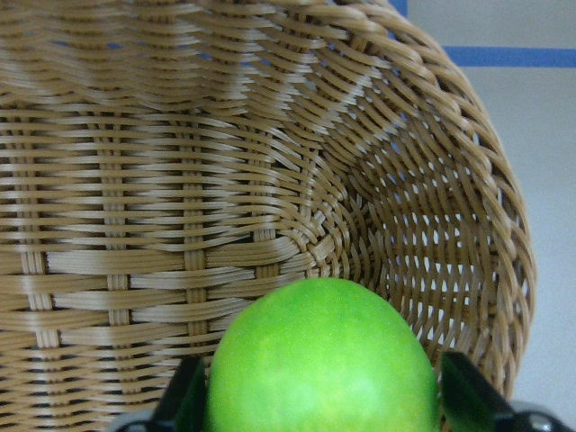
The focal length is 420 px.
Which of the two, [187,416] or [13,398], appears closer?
[187,416]

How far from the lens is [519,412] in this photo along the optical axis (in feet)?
0.358

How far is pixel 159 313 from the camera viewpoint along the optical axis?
7.60 inches

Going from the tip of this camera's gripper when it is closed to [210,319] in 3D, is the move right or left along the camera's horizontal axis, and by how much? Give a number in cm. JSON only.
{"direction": "left", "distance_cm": 5.0}

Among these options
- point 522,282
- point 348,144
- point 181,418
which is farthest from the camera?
point 348,144

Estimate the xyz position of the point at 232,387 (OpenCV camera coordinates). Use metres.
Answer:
(-0.019, 0.057, 0.139)

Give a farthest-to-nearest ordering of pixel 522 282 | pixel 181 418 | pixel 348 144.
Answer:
1. pixel 348 144
2. pixel 522 282
3. pixel 181 418

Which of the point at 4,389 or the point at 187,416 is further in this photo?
the point at 4,389

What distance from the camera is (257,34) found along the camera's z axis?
0.149 m

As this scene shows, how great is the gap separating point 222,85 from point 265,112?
2.4cm

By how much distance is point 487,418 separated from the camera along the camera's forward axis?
113mm

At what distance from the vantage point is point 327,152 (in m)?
0.204

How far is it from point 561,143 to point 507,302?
0.128m

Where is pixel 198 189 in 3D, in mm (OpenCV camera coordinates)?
(-42, -12, 190)

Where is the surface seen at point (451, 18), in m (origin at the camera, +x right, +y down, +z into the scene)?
(0.082, -0.101, 0.213)

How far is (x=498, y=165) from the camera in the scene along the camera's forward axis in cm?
16.0

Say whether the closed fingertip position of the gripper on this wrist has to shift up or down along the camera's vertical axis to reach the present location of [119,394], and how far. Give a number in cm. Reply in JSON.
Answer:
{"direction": "down", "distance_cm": 2.5}

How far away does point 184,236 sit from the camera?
19.1 centimetres

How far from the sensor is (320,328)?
142 millimetres

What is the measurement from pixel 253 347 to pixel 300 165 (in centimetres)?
9.3

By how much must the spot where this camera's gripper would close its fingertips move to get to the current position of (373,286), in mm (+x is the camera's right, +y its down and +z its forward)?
(32, -20, 60)

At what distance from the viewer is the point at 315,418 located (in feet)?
0.418

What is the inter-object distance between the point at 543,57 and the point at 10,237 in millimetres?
280

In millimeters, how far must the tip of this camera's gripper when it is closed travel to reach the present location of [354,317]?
28

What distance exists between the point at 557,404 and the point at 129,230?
0.984 feet

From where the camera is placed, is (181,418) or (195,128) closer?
(181,418)

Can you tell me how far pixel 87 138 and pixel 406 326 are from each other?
0.503 feet
